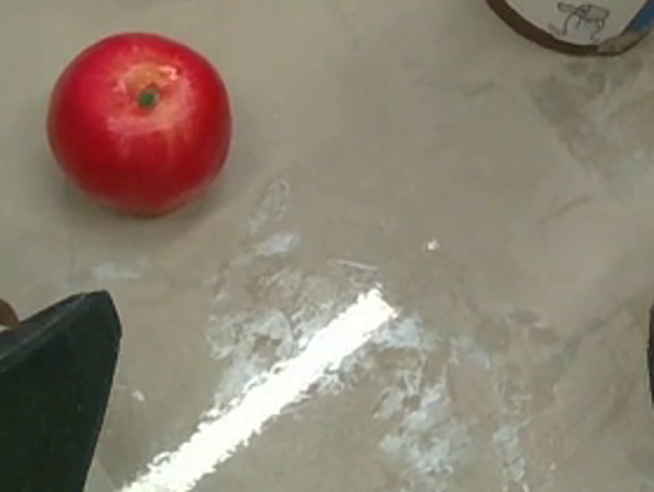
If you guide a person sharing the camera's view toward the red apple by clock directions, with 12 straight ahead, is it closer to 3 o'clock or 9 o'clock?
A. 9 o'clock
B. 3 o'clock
A
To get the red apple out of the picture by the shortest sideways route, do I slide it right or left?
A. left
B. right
A
